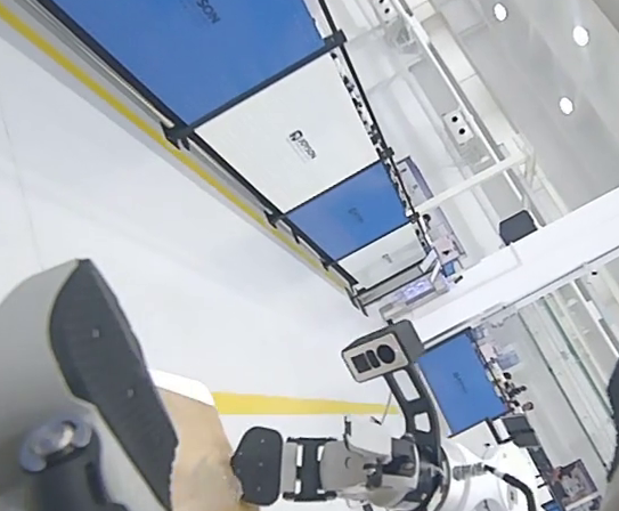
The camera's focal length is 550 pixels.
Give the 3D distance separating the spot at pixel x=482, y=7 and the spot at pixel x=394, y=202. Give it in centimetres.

438.4 cm

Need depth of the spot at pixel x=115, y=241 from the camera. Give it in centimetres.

208.5 cm

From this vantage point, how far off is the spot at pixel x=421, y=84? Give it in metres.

7.339 m

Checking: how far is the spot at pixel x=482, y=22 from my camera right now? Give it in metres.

7.508 m

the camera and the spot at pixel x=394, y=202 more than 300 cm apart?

yes

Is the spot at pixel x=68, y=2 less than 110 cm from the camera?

no

